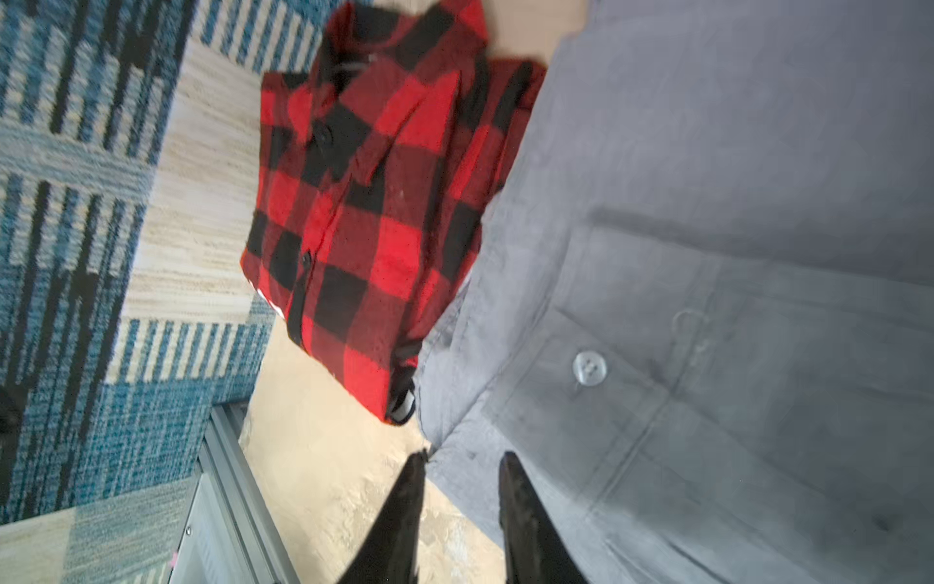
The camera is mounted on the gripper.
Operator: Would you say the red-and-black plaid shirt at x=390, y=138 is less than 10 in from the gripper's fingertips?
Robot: yes
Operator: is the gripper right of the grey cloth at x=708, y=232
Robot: no
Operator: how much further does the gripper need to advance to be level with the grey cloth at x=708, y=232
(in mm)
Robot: 53
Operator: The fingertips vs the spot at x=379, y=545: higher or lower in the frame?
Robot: higher
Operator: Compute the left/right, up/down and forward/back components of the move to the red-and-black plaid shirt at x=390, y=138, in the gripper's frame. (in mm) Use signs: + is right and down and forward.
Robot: -36, -75, 134
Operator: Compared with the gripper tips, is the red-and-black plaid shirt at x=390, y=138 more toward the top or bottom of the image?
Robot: top
